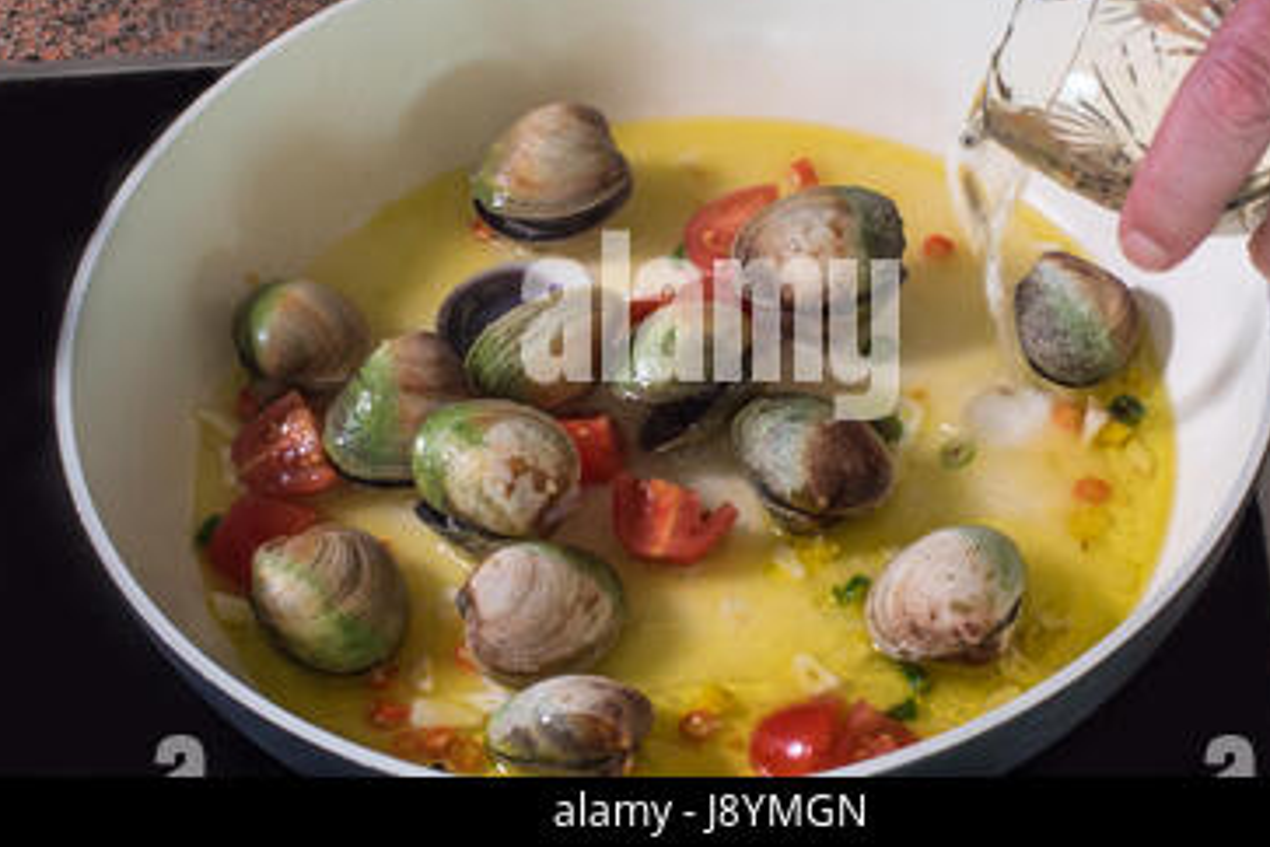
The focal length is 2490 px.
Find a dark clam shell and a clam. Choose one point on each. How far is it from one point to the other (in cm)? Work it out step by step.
Dark clam shell: pixel (551, 176), depth ≈ 62.4 cm
Clam: pixel (823, 236), depth ≈ 59.8 cm
Offset in the image plane ≈ 6.9 cm
Depth offset = 62.4 − 59.8 = 2.6 cm
Total distance = √(offset in the image plane² + depth offset²) = √(6.9² + 2.6²) = 7.4 cm
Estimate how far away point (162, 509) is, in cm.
58.4
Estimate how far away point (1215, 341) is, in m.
0.59
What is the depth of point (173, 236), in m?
0.60
